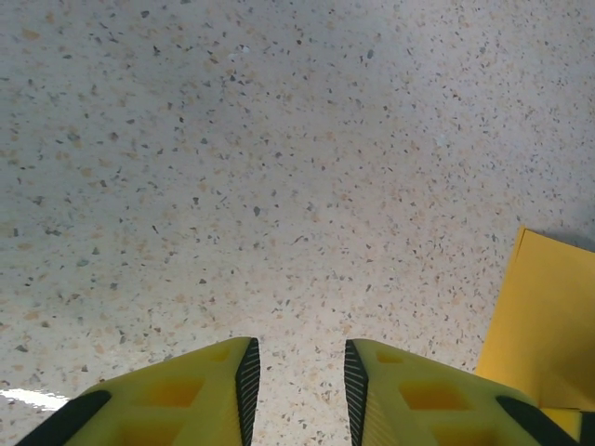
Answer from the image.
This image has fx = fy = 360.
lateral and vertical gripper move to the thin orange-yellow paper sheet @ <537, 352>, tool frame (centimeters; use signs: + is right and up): [16.0, -11.6]
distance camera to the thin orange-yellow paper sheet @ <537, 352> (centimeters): 24.3
